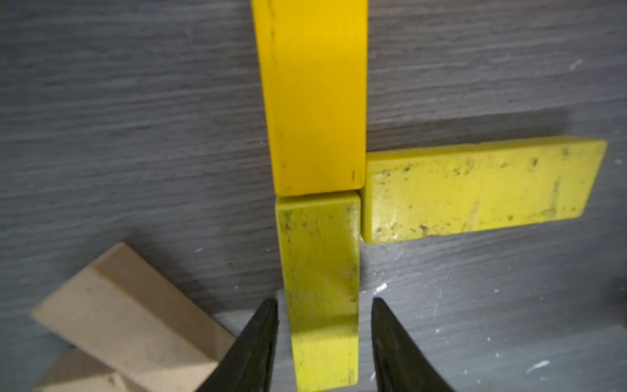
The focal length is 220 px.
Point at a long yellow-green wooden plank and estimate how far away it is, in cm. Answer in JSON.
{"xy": [316, 221], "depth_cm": 7.2}
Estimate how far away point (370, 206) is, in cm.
7.2
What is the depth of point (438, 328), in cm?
11.6
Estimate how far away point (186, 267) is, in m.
0.088
